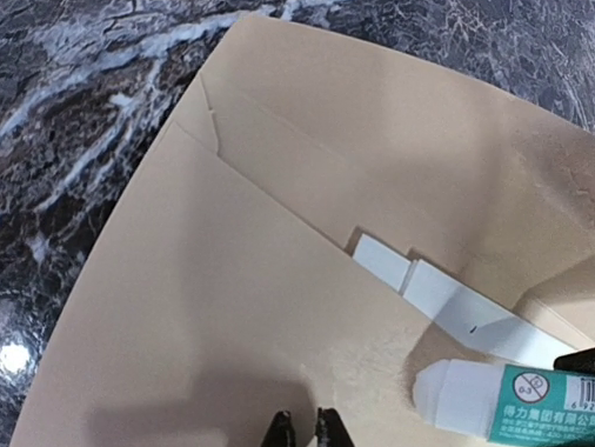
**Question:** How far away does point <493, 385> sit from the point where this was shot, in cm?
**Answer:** 9.1 cm

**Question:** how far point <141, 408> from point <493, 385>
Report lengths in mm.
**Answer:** 88 mm

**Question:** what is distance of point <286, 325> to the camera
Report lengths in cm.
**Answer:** 9.7 cm

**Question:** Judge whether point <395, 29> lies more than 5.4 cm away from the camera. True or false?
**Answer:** True

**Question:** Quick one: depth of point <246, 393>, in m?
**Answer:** 0.093 m

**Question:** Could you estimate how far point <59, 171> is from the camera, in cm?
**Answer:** 8.1 cm

